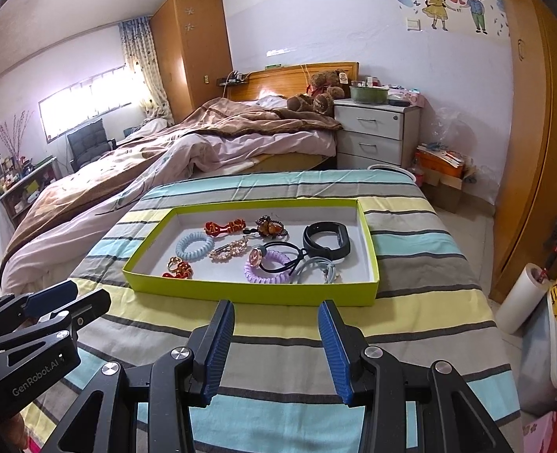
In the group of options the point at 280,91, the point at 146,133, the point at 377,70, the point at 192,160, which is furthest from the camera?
the point at 146,133

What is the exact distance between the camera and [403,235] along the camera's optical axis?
0.951 ft

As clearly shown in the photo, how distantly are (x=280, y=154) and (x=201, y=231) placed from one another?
32.71 inches

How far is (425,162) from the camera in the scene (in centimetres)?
116.8

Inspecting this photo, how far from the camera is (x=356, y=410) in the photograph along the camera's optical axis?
13.1 centimetres

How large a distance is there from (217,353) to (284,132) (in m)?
1.179

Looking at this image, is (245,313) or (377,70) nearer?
(245,313)

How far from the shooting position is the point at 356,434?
0.375 feet

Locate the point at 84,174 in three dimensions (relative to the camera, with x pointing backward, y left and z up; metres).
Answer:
(-1.238, 1.317, 0.391)

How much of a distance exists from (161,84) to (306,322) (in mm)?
3081

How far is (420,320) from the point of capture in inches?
7.30

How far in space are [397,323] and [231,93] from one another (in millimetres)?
2589

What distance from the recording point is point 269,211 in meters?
0.342

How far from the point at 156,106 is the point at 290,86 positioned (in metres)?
1.652

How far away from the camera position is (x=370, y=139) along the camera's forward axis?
1.147m

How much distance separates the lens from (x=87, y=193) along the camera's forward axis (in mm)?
695

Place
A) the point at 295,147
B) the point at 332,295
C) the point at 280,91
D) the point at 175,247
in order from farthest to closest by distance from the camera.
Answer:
the point at 280,91 → the point at 295,147 → the point at 175,247 → the point at 332,295

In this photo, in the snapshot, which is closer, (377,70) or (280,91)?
(377,70)

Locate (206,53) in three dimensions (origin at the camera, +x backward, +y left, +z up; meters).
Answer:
(-1.953, 0.717, 1.804)

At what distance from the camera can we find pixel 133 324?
0.215m

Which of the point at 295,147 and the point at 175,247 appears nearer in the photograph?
the point at 175,247

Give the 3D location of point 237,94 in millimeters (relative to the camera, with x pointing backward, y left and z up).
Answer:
(-2187, 406, 1358)

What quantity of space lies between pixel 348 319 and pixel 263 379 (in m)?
0.092
